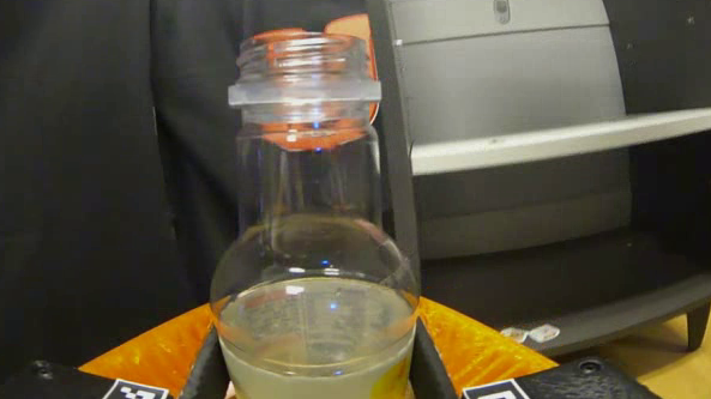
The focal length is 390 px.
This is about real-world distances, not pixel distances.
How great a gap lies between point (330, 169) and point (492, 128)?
44.8 centimetres

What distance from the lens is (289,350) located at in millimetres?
97

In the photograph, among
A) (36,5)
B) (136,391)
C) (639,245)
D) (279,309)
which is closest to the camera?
(136,391)

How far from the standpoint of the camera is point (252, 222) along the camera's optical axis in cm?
10.4

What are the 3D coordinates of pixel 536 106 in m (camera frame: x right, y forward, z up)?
(0.254, 0.469, 0.135)

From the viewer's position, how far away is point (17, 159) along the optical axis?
505 mm

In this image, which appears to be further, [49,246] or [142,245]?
[142,245]

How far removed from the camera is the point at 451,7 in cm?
45.7

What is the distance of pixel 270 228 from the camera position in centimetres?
10.2

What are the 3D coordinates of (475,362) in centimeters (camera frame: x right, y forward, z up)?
(3.6, 10.1, -5.7)

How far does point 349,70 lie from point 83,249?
778mm

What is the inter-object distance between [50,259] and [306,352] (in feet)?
2.48

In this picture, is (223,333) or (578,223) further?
(578,223)

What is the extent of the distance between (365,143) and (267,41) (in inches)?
1.63

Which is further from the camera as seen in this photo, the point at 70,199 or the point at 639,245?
the point at 70,199

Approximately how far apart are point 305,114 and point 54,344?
0.86 metres

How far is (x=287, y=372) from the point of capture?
0.315 ft

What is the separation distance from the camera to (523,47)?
1.482 ft

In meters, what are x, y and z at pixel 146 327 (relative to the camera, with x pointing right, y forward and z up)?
(-0.457, 0.731, -0.358)

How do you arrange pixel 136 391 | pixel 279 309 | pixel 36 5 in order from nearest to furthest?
pixel 136 391, pixel 279 309, pixel 36 5

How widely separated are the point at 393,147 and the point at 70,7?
0.80 meters

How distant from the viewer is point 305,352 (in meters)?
0.10

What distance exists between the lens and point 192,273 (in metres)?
0.83
